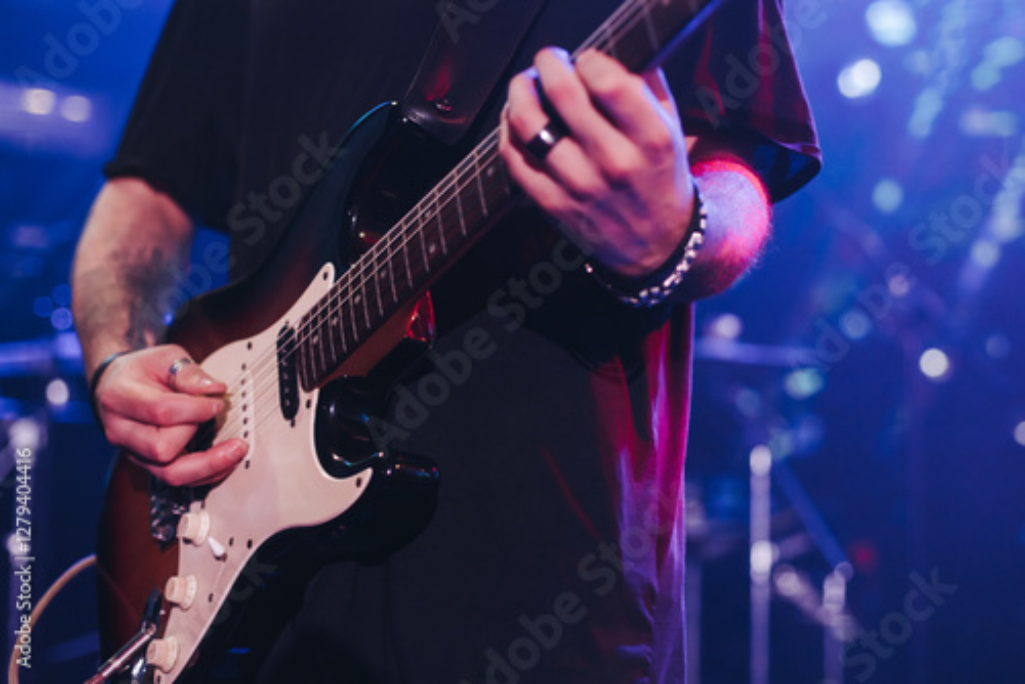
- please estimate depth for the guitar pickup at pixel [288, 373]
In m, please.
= 1.089
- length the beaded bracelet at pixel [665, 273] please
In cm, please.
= 7.2
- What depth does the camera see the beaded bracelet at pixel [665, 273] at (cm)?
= 88.3
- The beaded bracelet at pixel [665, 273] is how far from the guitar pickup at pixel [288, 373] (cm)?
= 34.7
